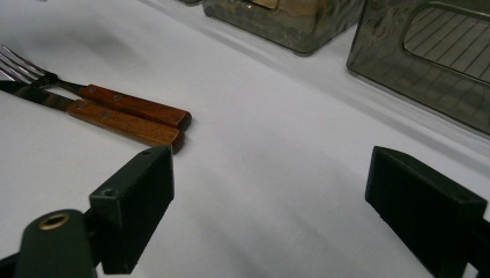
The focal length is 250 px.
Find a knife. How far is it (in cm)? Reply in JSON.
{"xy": [151, 133], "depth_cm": 16.0}
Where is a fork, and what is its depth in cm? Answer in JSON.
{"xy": [31, 74], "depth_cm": 22.6}
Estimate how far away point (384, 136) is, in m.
0.158
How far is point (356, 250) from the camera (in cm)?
11.6
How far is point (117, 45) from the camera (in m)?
0.259
